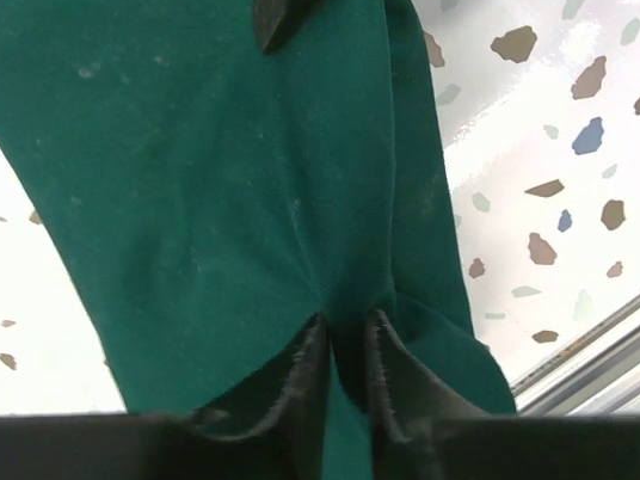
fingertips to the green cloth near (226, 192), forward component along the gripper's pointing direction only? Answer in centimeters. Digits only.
5.5
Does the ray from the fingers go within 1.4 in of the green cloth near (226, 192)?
no
